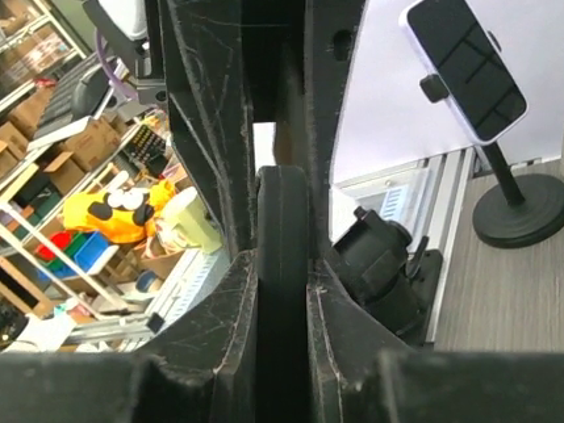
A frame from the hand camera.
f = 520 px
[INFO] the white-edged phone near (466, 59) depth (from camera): 47.7 cm
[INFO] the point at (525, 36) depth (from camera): 61.2 cm
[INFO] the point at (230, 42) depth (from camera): 14.6 cm
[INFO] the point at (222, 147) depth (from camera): 15.3 cm
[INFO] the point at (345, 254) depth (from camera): 49.1 cm
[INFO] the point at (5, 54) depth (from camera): 360.6 cm
